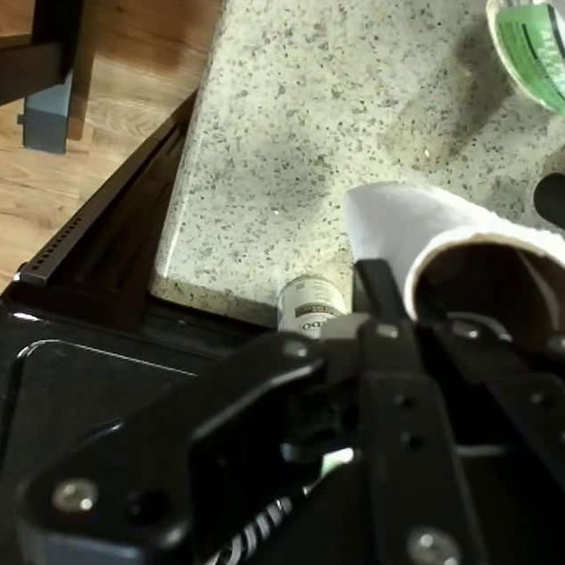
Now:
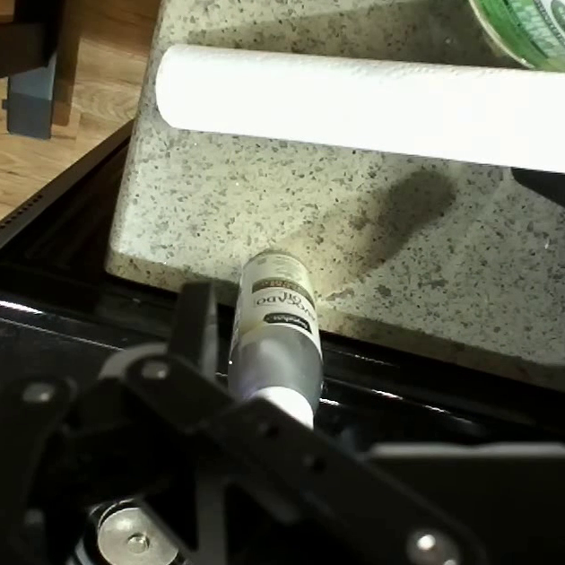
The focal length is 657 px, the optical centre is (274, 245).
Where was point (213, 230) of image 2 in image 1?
[254, 256]
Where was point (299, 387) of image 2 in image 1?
hidden
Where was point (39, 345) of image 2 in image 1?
[95, 365]
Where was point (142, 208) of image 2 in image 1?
[187, 236]
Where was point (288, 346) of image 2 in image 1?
hidden
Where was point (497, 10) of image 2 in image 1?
[525, 62]
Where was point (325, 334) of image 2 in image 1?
hidden
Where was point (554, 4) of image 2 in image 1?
out of view
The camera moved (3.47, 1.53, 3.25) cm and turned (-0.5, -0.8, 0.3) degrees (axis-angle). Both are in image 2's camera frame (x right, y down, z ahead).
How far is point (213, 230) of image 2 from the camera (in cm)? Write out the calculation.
In image 1: (254, 256)
Lens distortion: small
Corrected for the turn = (254, 256) rotated by (0.5, 0.8, -0.3) degrees = (263, 250)
Disparity in x = 263 − 213 = 50 px
Pixels from centre = 263 − 274 = -11 px
Depth = (focal length × move right − pixels from centre × move ahead) ÷ disparity = (657 × 3.47 − (-11) × 3.25) ÷ 50 = (2279.79 − (-35.75)) ÷ 50 = 2315.54 ÷ 50 = 46.3 cm
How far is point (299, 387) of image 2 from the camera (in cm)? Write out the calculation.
In image 1: hidden, so can't triangulate
Depth ≈ 32.5 cm
